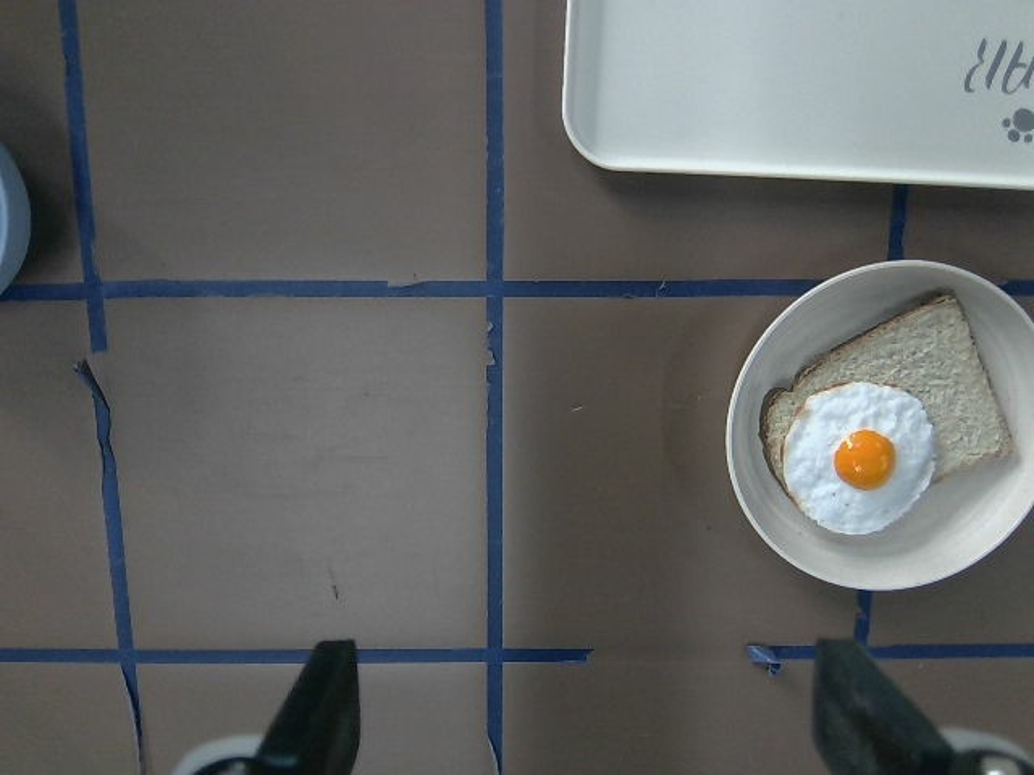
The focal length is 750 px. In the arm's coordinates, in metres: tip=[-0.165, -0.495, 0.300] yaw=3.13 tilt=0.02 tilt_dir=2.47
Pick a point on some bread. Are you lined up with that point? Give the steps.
Bread: pixel (921, 351)
Going straight down, the gripper lands at: (536, 421)
Error right in the image ≈ 0.227 m
Error up in the image ≈ 0.040 m
Image right, in the arm's axes = (cos(yaw), sin(yaw)) = (cos(3.13), sin(3.13)) = (-1.000, 0.012)
Image up, in the arm's axes = (-sin(yaw), cos(yaw)) = (-0.012, -1.000)
Move = error right · image right + error up · image up = 0.227 · (-1.000, 0.012) + 0.040 · (-0.012, -1.000) = (-0.227, -0.037) m
Goal = tip + move = (-0.165, -0.495) + (-0.227, -0.037) = (-0.392, -0.532) m
Length of the move = √((-0.227)² + (-0.037)²) = 0.230 m
Lined up (within 0.02 m)? 0.230 ≥ 0.02, so no
